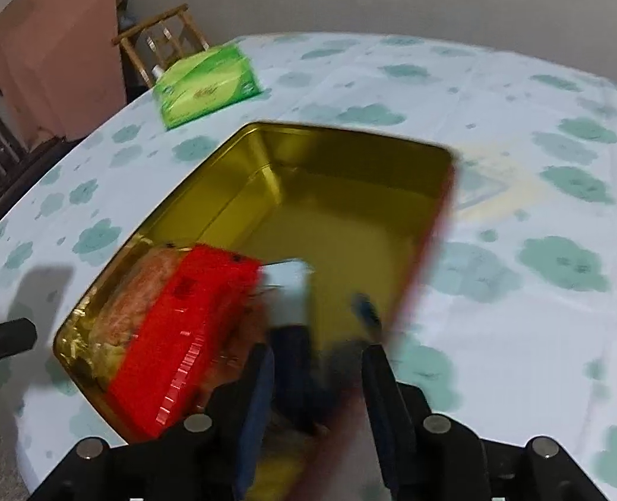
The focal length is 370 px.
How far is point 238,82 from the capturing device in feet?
1.384

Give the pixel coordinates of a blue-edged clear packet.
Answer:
(299, 316)

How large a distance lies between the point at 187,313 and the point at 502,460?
15.4 centimetres

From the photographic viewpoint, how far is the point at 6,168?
69.84 inches

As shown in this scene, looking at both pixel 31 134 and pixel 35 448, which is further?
pixel 31 134

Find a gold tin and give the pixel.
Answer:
(353, 192)

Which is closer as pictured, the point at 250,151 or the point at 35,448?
the point at 35,448

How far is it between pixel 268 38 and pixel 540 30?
0.814 meters

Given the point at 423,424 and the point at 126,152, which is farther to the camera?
the point at 126,152

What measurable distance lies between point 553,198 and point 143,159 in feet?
1.422

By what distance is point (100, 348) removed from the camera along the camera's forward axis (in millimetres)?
185

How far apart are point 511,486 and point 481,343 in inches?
5.18

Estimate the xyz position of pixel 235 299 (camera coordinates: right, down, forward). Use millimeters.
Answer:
(-35, 24, 174)

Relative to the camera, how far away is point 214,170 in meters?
0.274

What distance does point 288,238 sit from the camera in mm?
266

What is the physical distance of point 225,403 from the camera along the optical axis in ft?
0.275

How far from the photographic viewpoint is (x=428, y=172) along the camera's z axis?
23.6 cm

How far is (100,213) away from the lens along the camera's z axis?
1.166ft

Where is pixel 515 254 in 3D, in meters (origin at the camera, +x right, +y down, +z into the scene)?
(0.135, 0.002, 0.212)

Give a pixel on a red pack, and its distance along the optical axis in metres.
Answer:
[186,328], 0.171 metres

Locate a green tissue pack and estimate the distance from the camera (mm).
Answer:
(207, 85), 416 mm
